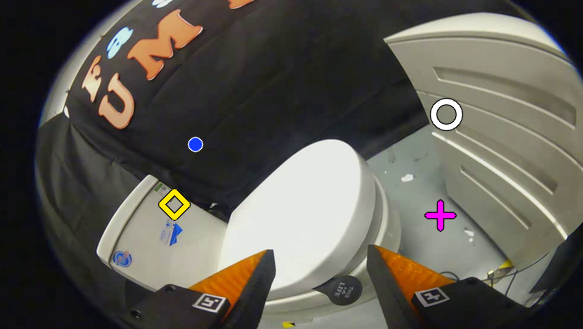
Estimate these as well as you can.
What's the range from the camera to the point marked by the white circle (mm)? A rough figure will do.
Somewhere near 284 millimetres.
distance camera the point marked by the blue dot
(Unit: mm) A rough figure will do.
Approximately 978 millimetres.
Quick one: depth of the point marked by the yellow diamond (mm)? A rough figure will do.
Depth: 521 millimetres.
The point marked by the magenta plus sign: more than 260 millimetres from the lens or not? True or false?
True.
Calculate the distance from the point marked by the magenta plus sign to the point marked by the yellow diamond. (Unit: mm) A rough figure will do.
It's about 891 millimetres.
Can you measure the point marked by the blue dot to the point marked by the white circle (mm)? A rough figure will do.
Just about 1077 millimetres.
